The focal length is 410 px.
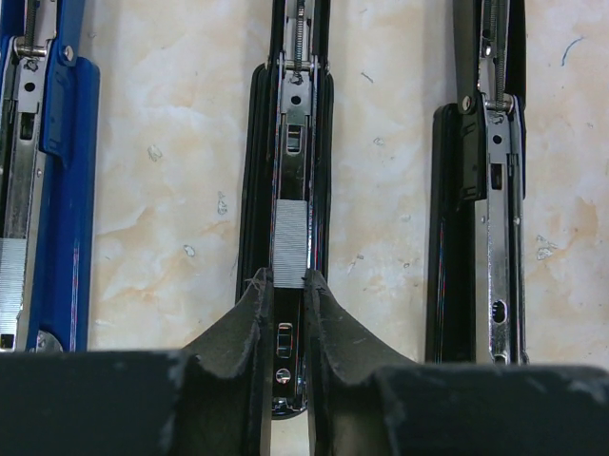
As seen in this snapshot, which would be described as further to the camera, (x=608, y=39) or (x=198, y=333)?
(x=608, y=39)

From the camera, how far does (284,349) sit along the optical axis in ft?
0.513

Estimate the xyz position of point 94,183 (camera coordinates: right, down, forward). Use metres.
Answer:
(-0.094, -0.020, 0.181)

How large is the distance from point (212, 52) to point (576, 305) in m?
0.210

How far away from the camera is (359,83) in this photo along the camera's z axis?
195 millimetres

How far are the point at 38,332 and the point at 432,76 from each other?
209 mm

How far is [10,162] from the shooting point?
0.152m

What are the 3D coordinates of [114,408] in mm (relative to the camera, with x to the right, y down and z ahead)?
(-14, 14, 30)

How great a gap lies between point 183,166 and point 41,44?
0.071 meters

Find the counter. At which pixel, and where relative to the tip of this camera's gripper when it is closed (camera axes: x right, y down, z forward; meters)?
(166, 190), offset (-0.057, -0.036, 0.035)

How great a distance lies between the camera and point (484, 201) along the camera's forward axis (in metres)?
0.171

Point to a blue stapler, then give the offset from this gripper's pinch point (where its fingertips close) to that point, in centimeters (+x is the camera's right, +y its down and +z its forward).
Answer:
(65, 190), offset (-9.7, -3.5, 2.1)

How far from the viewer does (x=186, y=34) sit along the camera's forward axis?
188mm

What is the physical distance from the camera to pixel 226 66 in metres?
0.189

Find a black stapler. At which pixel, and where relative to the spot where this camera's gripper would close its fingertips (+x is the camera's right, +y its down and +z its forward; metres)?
(449,210), offset (0.070, -0.027, 0.035)

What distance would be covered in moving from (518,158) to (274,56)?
0.355ft

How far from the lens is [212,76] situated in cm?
18.8

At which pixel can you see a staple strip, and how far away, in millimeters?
(291, 242), 159 millimeters

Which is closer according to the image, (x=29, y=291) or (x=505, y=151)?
(x=29, y=291)

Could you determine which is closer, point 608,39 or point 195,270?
point 195,270

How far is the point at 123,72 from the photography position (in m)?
0.184
